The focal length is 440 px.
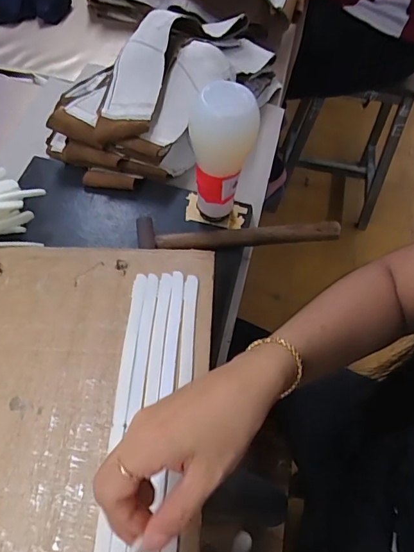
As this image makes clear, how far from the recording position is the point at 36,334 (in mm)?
433

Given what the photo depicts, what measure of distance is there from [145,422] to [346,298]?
200mm

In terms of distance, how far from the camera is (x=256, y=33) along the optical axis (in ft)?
2.540

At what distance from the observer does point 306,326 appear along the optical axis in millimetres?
341

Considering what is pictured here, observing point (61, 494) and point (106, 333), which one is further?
point (106, 333)

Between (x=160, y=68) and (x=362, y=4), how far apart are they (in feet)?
2.087

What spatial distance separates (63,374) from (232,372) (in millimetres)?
196

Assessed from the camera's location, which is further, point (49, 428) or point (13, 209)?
point (13, 209)

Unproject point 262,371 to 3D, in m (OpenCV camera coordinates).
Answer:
(0.036, 0.063, 0.289)

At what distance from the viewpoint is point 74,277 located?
466 millimetres

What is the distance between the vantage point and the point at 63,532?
341mm

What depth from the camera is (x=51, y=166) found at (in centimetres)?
60.1

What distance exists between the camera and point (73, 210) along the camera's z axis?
563mm

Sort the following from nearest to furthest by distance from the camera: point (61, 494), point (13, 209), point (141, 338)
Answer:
point (61, 494)
point (141, 338)
point (13, 209)

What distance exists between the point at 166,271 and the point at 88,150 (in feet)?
0.705

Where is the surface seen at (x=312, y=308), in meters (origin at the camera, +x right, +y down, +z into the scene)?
(0.088, 0.027, 0.363)

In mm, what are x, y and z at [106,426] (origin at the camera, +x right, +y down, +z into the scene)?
(-87, 131, 382)

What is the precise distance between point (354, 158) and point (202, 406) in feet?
5.022

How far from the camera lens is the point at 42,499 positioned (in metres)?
0.353

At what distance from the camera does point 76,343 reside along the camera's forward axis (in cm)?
42.7

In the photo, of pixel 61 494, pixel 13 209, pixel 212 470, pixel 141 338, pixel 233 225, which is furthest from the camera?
pixel 233 225

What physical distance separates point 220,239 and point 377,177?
1029 millimetres

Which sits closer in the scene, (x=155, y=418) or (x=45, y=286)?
(x=155, y=418)
